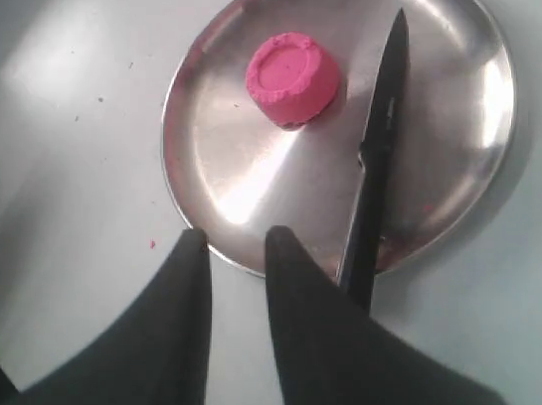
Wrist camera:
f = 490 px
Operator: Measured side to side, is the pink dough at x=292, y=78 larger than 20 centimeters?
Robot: no
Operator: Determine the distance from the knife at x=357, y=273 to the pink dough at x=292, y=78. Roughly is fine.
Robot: 15 centimeters
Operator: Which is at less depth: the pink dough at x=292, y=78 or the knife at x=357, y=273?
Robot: the knife
